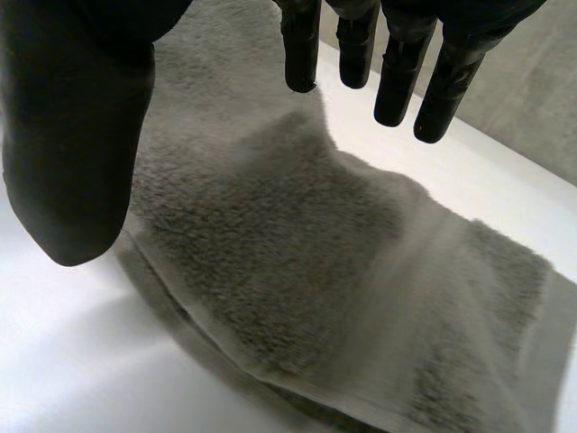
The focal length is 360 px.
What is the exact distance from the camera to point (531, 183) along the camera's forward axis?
1.580 ft

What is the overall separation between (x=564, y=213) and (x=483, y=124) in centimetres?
25.0

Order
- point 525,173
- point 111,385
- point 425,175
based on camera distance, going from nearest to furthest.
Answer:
point 111,385 < point 425,175 < point 525,173

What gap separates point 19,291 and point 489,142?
0.647 metres

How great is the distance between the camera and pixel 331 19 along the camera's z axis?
0.794m

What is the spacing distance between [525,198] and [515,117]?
0.772 ft

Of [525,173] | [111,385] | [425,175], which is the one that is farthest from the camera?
[525,173]

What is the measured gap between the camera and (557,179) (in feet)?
1.778

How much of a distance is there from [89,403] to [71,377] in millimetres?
17

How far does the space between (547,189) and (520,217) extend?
0.157 m

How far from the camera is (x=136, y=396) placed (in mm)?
186

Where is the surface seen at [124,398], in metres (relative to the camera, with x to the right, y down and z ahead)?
(-0.084, 0.096, 0.184)

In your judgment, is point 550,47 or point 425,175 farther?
point 550,47

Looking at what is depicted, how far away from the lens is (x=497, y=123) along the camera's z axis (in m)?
0.609

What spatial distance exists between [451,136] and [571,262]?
0.822 feet

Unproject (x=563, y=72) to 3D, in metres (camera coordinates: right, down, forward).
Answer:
(0.422, -0.214, 0.535)

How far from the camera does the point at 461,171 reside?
0.424 m

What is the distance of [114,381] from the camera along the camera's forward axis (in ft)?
0.617

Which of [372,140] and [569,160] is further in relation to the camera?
[569,160]

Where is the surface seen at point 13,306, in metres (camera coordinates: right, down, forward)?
(-0.155, 0.053, 0.200)

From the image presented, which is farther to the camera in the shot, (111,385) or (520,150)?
(520,150)

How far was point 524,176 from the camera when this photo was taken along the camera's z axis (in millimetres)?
497

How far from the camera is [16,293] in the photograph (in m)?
0.205
